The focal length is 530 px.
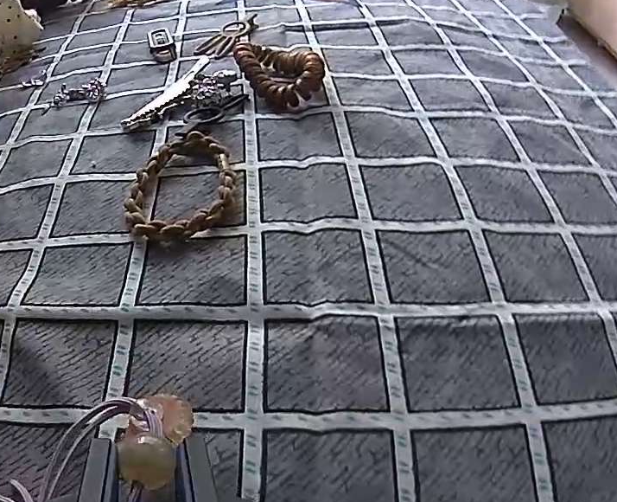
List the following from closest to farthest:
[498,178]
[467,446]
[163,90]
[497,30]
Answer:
1. [467,446]
2. [498,178]
3. [163,90]
4. [497,30]

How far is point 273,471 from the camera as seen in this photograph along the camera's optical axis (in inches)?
5.32

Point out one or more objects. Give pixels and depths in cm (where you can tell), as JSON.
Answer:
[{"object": "silver toothed clip", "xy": [166, 105], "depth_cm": 25.9}, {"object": "brown coiled hair tie", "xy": [283, 74]}]

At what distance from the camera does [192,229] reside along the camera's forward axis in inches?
7.63

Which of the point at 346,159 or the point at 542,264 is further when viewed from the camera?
the point at 346,159

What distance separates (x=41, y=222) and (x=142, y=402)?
11.7 cm

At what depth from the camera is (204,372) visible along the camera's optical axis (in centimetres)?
15.6

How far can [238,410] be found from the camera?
14.8 centimetres

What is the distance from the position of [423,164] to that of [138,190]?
0.122m

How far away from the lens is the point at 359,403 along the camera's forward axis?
151 millimetres

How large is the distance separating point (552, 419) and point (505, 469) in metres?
0.025

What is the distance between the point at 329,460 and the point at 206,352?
0.169ft

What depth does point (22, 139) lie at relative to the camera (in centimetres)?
25.2

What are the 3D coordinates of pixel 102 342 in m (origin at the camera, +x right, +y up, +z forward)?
(-0.067, -0.030, 0.162)

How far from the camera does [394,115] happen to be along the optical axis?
25.6cm

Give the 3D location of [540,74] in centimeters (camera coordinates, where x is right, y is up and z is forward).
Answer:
(15.4, 11.1, 30.3)

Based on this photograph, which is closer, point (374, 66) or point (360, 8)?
point (374, 66)

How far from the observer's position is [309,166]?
8.90 inches
